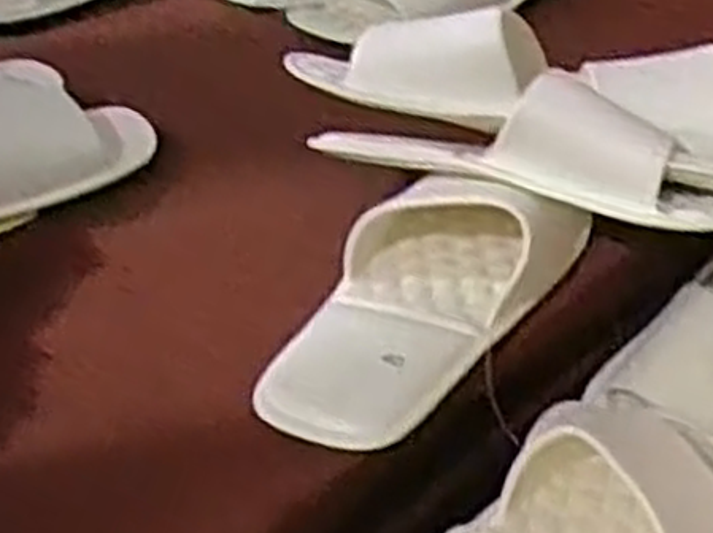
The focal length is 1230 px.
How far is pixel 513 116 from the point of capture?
0.587m

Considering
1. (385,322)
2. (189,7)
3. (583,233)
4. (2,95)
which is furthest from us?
(189,7)

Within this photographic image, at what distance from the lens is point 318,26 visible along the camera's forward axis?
882 mm

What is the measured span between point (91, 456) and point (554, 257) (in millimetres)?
243

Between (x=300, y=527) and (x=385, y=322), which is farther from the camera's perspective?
(x=385, y=322)

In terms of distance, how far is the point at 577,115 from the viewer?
579 millimetres

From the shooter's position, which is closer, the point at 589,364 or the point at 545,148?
the point at 545,148

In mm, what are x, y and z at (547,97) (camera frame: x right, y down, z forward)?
(90, -80, 583)

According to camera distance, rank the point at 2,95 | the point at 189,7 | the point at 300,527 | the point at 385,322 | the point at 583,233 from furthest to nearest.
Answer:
the point at 189,7
the point at 2,95
the point at 583,233
the point at 385,322
the point at 300,527

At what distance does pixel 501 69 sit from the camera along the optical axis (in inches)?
23.29

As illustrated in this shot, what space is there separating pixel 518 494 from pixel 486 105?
19.0 centimetres

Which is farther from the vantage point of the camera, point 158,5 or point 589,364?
point 158,5

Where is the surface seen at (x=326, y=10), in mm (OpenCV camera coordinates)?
(-22, -185, 887)

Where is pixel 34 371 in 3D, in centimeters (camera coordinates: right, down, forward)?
(-14.9, 4.9, 57.1)

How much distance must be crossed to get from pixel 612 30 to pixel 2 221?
0.491 metres

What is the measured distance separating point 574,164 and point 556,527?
6.67 inches

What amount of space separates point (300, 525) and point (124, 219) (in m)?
0.281

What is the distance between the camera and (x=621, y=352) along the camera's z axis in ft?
2.161

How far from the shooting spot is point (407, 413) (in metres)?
0.527

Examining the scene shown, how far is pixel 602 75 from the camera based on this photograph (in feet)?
2.321

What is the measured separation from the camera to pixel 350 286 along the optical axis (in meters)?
0.605

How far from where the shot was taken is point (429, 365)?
548mm
